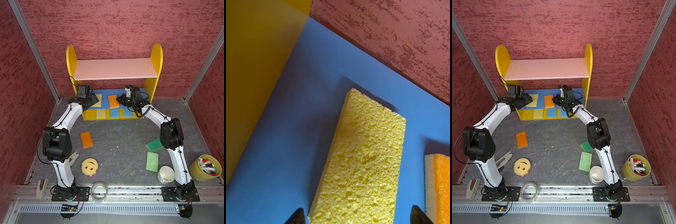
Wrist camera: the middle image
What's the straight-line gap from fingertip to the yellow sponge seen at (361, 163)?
5 centimeters.
